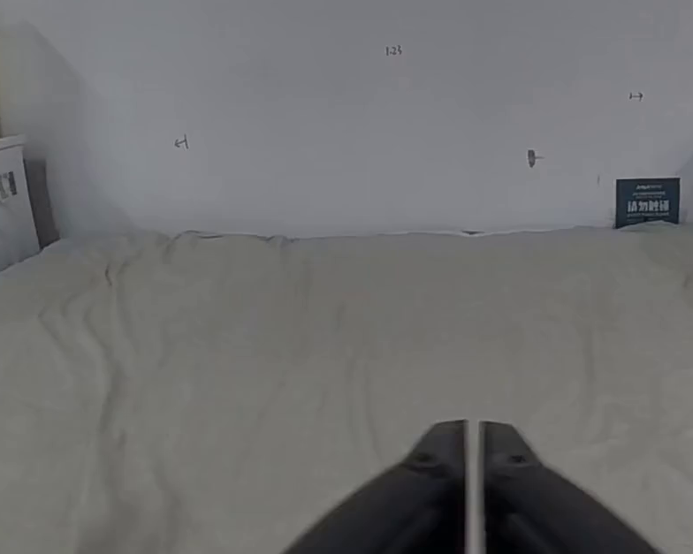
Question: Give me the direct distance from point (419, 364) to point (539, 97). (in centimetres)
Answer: 79.4 centimetres

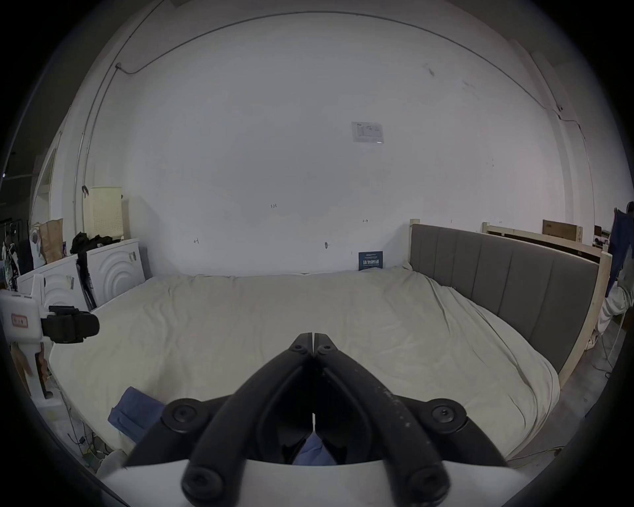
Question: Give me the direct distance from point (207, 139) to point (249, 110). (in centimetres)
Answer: 38.6 centimetres

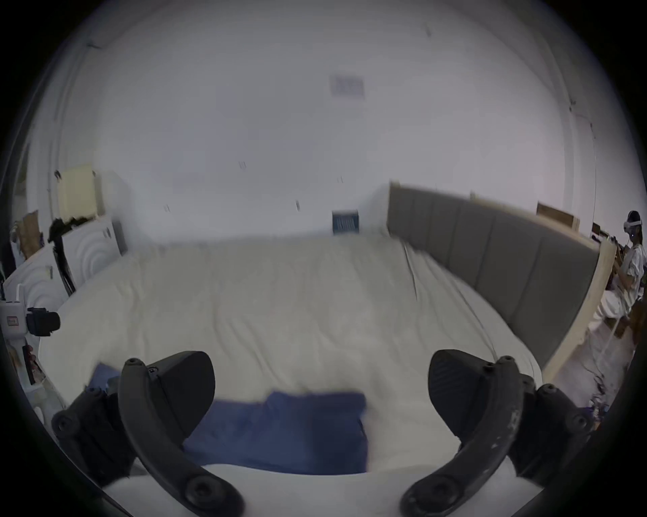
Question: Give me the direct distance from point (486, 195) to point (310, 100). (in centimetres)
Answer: 166.2 centimetres

